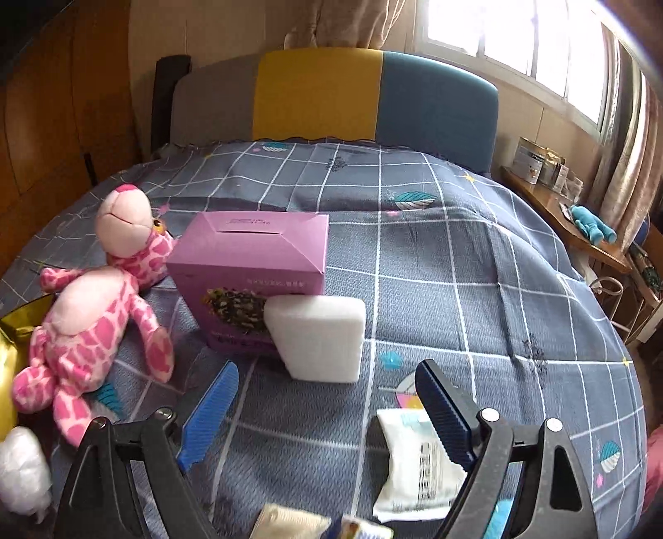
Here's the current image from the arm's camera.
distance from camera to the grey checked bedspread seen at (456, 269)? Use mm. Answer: Approximately 315 mm
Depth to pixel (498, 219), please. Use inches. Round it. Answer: Approximately 14 in
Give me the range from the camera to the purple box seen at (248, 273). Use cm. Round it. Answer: Approximately 14 cm
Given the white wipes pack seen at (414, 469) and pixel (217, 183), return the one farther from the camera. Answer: Pixel (217, 183)
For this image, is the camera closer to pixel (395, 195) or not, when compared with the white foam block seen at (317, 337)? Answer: No
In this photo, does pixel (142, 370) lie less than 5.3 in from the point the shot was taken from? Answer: No
